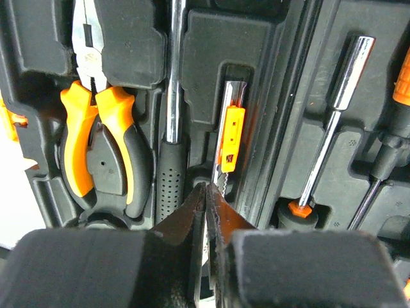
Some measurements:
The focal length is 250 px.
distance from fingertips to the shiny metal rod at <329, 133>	3 inches
